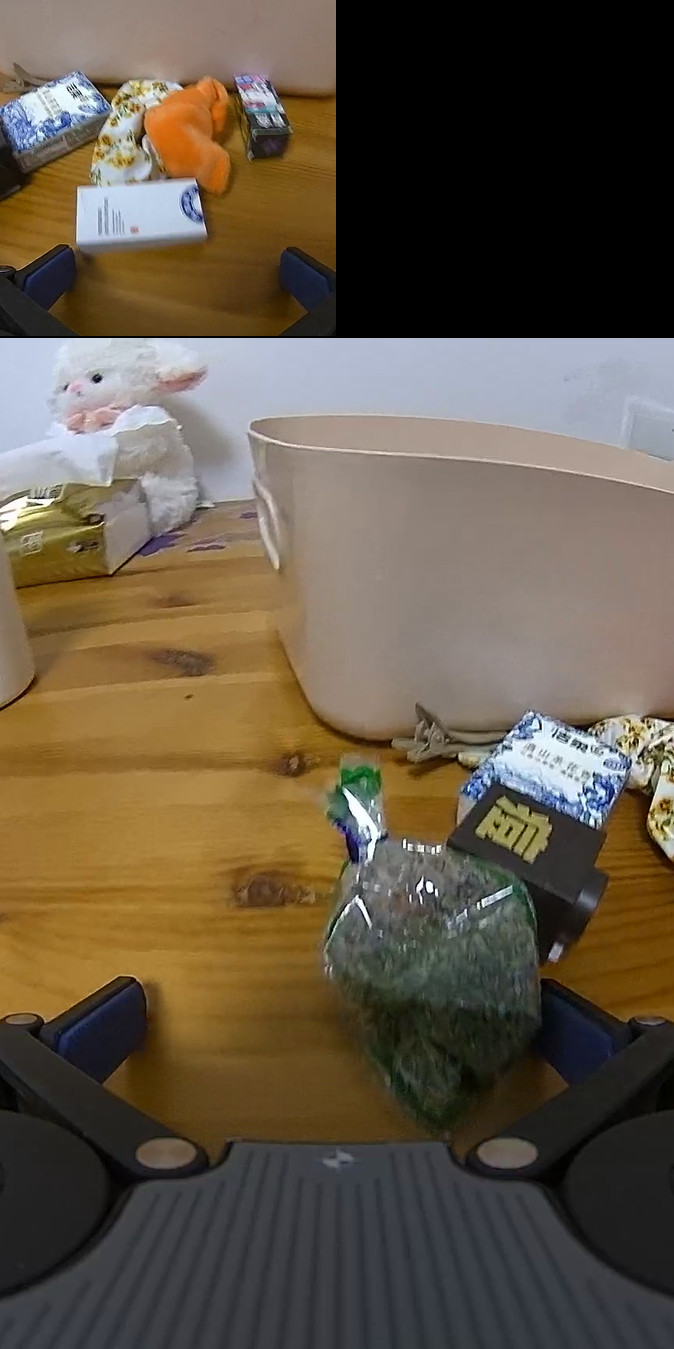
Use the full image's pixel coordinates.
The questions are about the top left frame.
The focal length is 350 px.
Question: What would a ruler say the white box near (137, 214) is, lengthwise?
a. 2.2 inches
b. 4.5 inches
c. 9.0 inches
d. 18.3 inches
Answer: a

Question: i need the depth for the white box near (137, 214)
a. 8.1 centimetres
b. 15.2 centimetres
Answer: b

